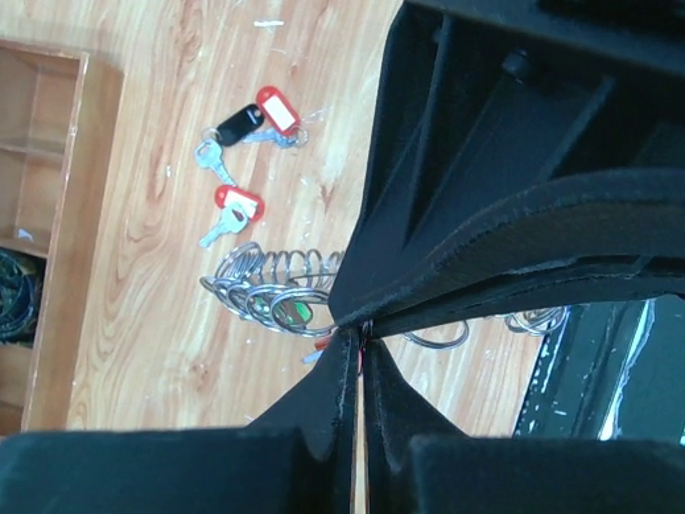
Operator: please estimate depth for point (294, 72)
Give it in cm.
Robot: 44.8
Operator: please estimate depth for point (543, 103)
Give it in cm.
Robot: 8.4
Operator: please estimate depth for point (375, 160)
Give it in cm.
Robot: 12.3
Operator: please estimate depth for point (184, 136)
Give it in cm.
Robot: 47.0
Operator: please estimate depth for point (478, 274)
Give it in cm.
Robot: 8.9
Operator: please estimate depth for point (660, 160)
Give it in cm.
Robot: 6.3
